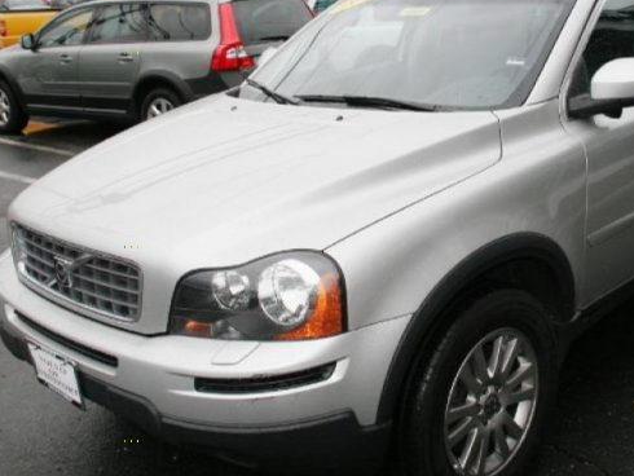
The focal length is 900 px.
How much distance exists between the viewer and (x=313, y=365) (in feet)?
8.28

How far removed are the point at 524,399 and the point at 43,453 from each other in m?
1.86

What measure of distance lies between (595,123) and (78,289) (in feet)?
6.44

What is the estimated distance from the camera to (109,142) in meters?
3.80

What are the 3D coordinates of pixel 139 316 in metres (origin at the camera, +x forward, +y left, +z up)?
(2.77, 0.53, -0.23)

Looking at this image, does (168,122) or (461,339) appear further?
(168,122)

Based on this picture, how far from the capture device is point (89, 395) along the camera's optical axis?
2909 millimetres

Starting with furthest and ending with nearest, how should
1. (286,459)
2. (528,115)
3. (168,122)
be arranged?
(168,122) > (528,115) > (286,459)

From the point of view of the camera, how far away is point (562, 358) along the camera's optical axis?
329 cm

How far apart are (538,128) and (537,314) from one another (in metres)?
0.67

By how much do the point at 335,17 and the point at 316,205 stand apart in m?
1.92

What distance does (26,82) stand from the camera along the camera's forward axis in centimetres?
1060

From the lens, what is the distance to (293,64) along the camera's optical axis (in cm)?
420

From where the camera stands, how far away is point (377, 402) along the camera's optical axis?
2.60 m

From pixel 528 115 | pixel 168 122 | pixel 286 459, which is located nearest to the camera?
pixel 286 459

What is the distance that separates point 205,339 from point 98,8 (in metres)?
8.15

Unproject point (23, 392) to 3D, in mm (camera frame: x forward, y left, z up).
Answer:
(4146, 1295, -681)

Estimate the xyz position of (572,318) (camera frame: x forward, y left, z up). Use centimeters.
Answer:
(335, -96, -31)

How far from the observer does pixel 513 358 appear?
3.04 m

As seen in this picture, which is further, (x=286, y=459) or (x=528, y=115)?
(x=528, y=115)

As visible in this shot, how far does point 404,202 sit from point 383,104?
837 mm

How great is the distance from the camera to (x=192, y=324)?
2.67 metres

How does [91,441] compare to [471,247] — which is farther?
[91,441]
